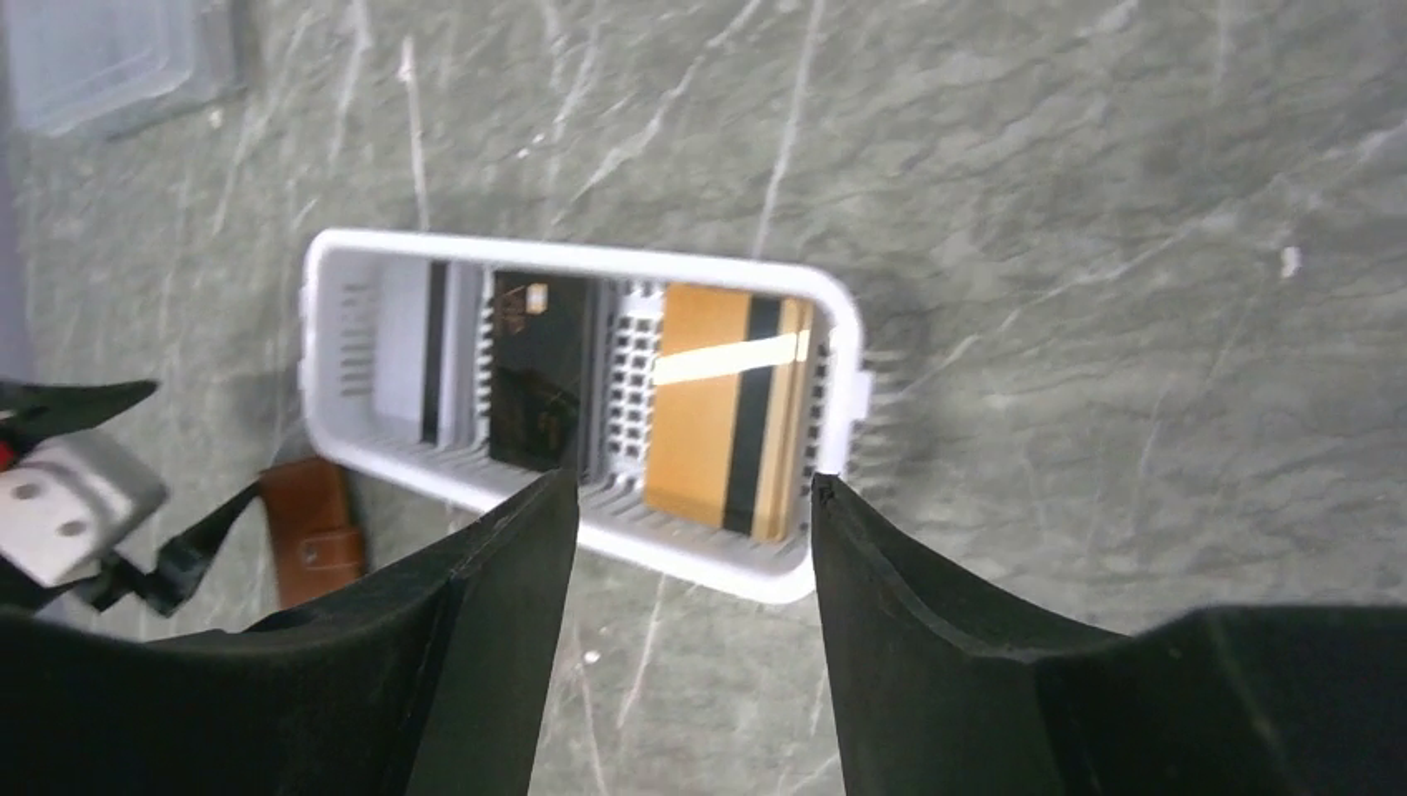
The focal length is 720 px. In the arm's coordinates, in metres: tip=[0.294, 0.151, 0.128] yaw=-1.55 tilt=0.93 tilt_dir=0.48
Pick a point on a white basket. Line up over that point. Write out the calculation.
White basket: pixel (710, 556)
Spot straight below the gripper: (832, 442)
Gap right in the picture ≈ -0.045 m
Gap up in the picture ≈ -0.042 m
Picture right, in the arm's axes = (cos(yaw), sin(yaw)) = (cos(-1.55), sin(-1.55)) = (0.021, -1.000)
Picture up, in the arm's axes = (-sin(yaw), cos(yaw)) = (1.000, 0.021)
Move = gap right * picture right + gap up * picture up = -0.045 * (0.021, -1.000) + (-0.042) * (1.000, 0.021) = (-0.043, 0.044) m
New position = tip + move = (0.294, 0.151) + (-0.043, 0.044) = (0.251, 0.195) m
Distance to move = sqrt((-0.043)^2 + 0.044^2) = 0.062 m
Lined up before the move (within 0.02 m)? 0.062 >= 0.02, so no
